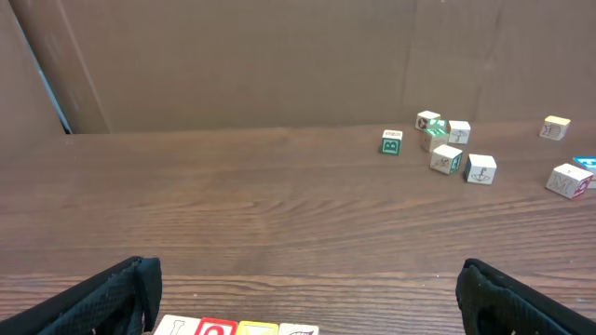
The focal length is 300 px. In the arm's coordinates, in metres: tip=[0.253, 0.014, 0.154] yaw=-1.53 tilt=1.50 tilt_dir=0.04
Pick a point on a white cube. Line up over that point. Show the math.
White cube: at (480, 166)
Spot straight below the gripper: below the picture
Gap right in the picture ~ 0.236 m
Gap up in the picture ~ 0.280 m
Picture right, in the arm's axes = (cos(yaw), sin(yaw)) = (cos(-1.53), sin(-1.53)) = (0.041, -0.999)
Picture up, in the arm's axes = (-sin(yaw), cos(yaw)) = (0.999, 0.041)
Move = gap right * picture right + gap up * picture up = 0.236 * (0.041, -0.999) + 0.280 * (0.999, 0.041) = (0.289, -0.224) m
Target = tip + move = (0.253, 0.014) + (0.289, -0.224) = (0.542, -0.210) m
Length of the move = sqrt(0.289**2 + (-0.224)**2) = 0.366 m
Already lined up (within 0.02 m)? 0.366 >= 0.02, so no
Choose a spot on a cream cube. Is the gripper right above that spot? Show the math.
Cream cube: at (570, 180)
Spot straight below the gripper: below the picture
Gap right in the picture ~ 0.328 m
Gap up in the picture ~ 0.245 m
Picture right, in the arm's axes = (cos(yaw), sin(yaw)) = (cos(-1.53), sin(-1.53)) = (0.041, -0.999)
Picture up, in the arm's axes = (-sin(yaw), cos(yaw)) = (0.999, 0.041)
Move = gap right * picture right + gap up * picture up = 0.328 * (0.041, -0.999) + 0.245 * (0.999, 0.041) = (0.258, -0.318) m
Target = tip + move = (0.253, 0.014) + (0.258, -0.318) = (0.511, -0.304) m
Length of the move = sqrt(0.258**2 + (-0.318)**2) = 0.409 m
Lined up (within 0.02 m)? 0.409 >= 0.02, so no
